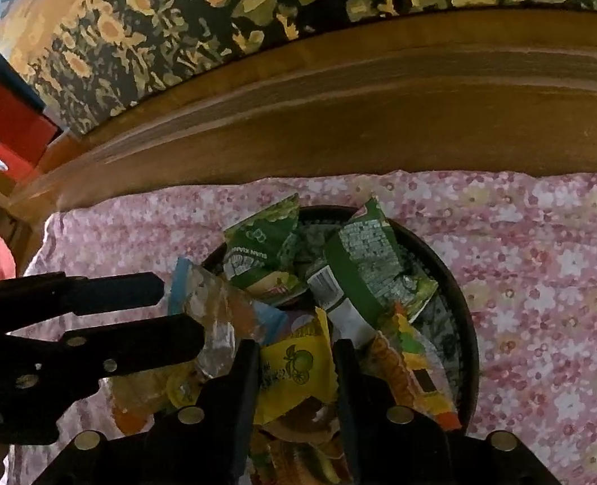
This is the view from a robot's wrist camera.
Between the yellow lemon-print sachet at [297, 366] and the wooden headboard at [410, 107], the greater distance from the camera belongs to the wooden headboard.
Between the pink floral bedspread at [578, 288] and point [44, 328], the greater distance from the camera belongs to point [44, 328].
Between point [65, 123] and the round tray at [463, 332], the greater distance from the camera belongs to point [65, 123].
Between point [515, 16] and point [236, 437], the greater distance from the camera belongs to point [515, 16].
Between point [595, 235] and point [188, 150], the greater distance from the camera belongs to point [188, 150].
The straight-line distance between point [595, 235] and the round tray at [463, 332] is 3 in.
